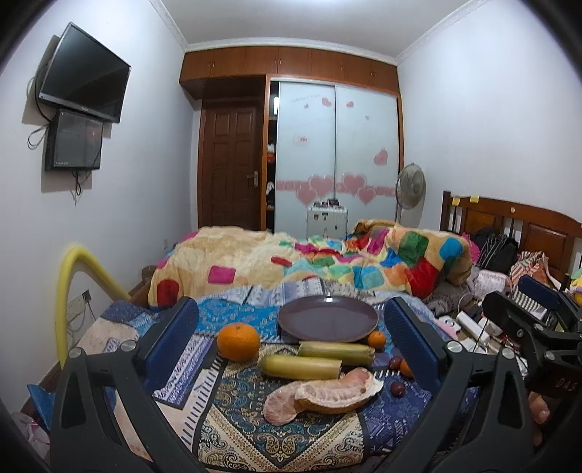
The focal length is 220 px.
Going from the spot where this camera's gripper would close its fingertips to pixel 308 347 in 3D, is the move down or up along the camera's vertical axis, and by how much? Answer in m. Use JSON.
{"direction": "down", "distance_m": 0.127}

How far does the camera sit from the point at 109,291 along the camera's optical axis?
3.396ft

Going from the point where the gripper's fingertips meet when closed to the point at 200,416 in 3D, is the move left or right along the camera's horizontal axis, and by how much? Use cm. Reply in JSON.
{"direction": "left", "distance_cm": 10.6}

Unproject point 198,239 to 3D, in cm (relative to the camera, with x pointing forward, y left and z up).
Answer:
(87.5, 39.0, -1.9)

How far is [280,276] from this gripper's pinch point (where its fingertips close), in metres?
0.616

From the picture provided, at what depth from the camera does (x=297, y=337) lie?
13.17 inches

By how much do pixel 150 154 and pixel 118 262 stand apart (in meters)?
0.979

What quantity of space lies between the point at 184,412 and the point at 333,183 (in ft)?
7.404

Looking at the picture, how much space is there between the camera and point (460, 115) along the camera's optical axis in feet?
3.926

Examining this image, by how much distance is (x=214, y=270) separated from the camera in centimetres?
72.6

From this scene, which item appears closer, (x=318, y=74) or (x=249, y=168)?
(x=318, y=74)

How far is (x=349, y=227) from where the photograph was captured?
226.3 centimetres

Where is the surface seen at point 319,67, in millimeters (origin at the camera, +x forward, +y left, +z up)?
(1930, -307, 1830)

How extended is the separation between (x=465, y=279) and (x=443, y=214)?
1.057 meters

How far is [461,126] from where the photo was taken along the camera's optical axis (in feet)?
4.026

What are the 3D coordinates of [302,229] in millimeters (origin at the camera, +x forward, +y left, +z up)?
(2293, -112, 54)

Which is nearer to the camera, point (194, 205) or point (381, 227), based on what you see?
point (381, 227)

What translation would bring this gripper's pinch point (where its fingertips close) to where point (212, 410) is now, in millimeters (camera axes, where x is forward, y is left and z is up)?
(63, 94, -175)

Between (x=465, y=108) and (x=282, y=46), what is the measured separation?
6.479 ft

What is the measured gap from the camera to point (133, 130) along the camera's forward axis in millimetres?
1250

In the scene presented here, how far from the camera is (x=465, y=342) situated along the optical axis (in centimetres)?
49.9

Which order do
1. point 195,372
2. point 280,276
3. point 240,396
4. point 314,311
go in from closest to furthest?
point 240,396, point 195,372, point 314,311, point 280,276

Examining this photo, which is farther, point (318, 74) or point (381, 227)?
point (318, 74)

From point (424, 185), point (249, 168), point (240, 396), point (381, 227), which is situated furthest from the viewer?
point (249, 168)

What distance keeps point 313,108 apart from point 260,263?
195.7 cm

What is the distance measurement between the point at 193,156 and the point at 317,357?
9.633 feet

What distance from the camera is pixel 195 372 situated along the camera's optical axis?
25.6cm
